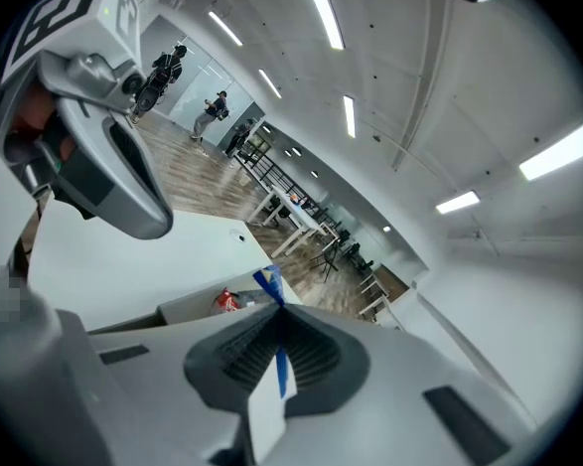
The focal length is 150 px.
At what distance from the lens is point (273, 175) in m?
5.163

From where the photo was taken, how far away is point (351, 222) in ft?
18.401

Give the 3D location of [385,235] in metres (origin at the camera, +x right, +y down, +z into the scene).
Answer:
(3.516, 0.120, 5.134)

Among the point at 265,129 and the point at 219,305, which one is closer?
the point at 219,305

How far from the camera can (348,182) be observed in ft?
13.396

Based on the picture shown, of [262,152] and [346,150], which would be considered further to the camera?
[262,152]

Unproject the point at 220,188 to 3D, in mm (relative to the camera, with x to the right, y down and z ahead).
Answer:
(-1332, -849, 2609)

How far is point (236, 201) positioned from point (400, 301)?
475.4 centimetres

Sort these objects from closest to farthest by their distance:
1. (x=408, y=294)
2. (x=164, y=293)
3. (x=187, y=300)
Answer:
(x=187, y=300) → (x=164, y=293) → (x=408, y=294)

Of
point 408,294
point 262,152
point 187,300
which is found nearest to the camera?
point 187,300

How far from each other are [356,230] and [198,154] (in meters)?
5.634

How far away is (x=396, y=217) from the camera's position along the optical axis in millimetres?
3579

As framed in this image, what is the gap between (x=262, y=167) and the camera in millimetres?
5151

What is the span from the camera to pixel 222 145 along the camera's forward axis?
4.765 meters

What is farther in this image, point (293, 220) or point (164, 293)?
point (293, 220)

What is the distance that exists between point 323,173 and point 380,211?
2203 mm

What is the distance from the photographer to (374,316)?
3810mm

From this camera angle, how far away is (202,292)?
0.191m

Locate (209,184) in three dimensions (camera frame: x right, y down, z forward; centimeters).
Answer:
(-145.5, -86.4, 237.3)

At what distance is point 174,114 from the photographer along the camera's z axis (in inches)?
120.08

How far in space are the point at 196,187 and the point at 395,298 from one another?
5.517 metres

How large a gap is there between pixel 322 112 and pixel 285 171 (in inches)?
94.72

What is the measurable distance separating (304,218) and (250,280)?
1914 millimetres
